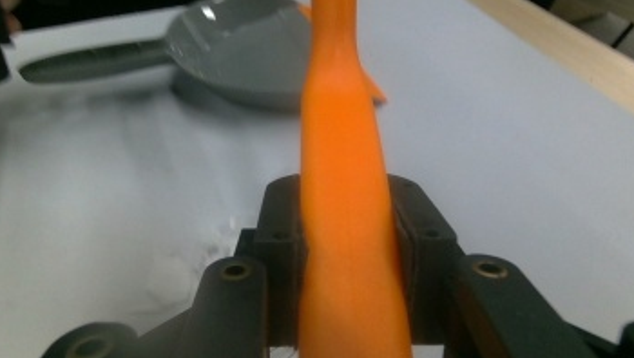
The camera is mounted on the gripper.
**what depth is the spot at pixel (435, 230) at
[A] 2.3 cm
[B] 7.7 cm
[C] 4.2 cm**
[B] 7.7 cm

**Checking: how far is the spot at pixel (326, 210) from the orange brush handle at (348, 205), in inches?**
0.2 in

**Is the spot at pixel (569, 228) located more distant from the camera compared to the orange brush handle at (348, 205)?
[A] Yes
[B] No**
[A] Yes

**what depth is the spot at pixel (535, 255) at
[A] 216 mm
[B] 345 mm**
[A] 216 mm

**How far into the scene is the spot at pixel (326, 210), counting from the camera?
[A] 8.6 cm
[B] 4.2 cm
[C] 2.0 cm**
[A] 8.6 cm

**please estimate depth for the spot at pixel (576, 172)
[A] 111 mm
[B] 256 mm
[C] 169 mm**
[B] 256 mm

